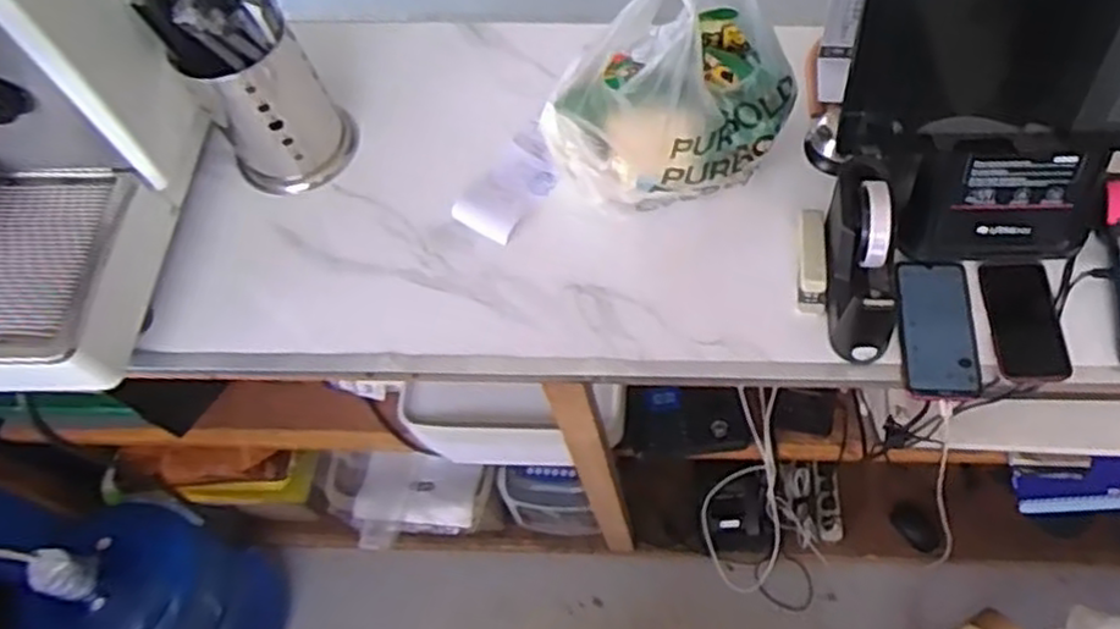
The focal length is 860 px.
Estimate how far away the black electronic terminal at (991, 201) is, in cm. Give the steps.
Edge pixels: (903, 208), (1102, 208)
Actual span across the view ~ 20.3 cm
Span in the image = 1102 - 903 = 199 px
Depth = focal length * actual span / span in the image = 860 * 20.3 / 199 = 87.7 cm
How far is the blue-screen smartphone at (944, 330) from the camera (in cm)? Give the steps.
Edge pixels: (933, 265), (948, 398)
Actual span across the view ~ 14.0 cm
Span in the image = sqrt((948 - 933)**2 + (398 - 265)**2) = 134 px
Depth = focal length * actual span / span in the image = 860 * 14.0 / 134 = 89.9 cm
